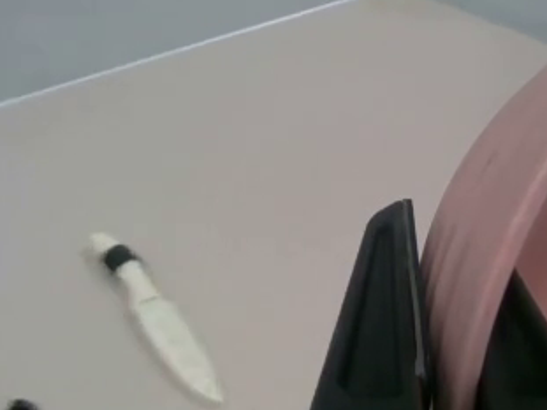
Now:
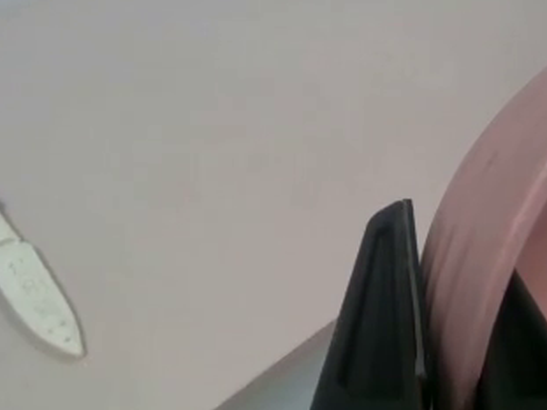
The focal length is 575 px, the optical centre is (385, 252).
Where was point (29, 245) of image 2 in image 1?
[170, 303]
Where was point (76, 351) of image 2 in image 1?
[218, 399]
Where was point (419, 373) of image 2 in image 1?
on the gripper
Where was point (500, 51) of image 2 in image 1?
out of view
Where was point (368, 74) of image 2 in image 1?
[450, 152]
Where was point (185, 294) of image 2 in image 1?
[303, 355]
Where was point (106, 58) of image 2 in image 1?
[219, 130]
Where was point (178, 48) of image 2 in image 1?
[281, 122]
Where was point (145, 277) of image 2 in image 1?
[268, 337]
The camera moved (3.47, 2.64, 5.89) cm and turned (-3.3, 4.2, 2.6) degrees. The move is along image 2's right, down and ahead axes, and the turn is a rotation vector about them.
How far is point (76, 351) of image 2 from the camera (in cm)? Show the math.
Match in image 1: (218, 399)
Lens distortion: small
With the camera's turn undone = (218, 399) rotated by (3.3, -4.2, -2.6) degrees = (180, 376)
Parallax in x = 180 - 76 = 104 px
Pixels from centre = 180 - 385 = -205 px
Depth = (focal length · move right - pixels from centre · move ahead) / parallax = (575 · 3.47 - (-205) · 5.89) / 104 = (1995.25 - (-1207.45)) / 104 = 3202.7 / 104 = 30.8 cm
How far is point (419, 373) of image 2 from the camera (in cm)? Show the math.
Match in image 1: it moves with the camera, so can't triangulate
Depth by eye ≈ 7.8 cm
